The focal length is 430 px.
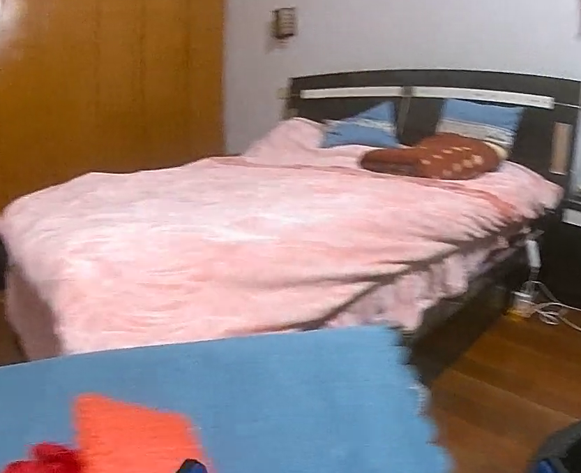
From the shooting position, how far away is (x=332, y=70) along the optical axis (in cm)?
272.9

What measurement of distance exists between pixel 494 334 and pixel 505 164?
2.948 ft

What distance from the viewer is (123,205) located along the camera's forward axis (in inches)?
48.22

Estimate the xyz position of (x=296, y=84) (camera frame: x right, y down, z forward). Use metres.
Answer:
(0.003, -1.089, 2.937)

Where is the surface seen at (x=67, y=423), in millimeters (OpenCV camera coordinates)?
(-226, 162, 348)

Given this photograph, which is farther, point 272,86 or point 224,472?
point 272,86

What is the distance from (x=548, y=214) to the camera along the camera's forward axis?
1601 mm

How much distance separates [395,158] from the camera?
1623 millimetres

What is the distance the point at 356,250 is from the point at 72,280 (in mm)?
535

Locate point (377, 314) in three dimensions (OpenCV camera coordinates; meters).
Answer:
(0.187, 0.165, 0.894)

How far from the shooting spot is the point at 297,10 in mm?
2844

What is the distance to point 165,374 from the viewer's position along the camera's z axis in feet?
1.375

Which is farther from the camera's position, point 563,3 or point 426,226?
point 563,3

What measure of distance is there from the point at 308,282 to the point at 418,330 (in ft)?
1.220

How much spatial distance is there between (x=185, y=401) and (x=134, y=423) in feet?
0.383

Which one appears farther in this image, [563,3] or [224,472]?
[563,3]

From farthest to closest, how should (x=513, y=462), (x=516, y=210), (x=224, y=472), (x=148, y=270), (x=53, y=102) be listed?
(x=53, y=102) > (x=516, y=210) > (x=513, y=462) > (x=148, y=270) > (x=224, y=472)

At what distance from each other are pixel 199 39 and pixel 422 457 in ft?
11.937

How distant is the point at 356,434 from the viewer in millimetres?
314

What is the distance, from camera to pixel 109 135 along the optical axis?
2958 millimetres

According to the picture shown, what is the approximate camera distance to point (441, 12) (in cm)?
209.4

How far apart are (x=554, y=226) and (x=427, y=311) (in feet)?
3.093

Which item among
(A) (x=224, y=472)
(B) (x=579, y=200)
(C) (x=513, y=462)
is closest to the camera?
(A) (x=224, y=472)
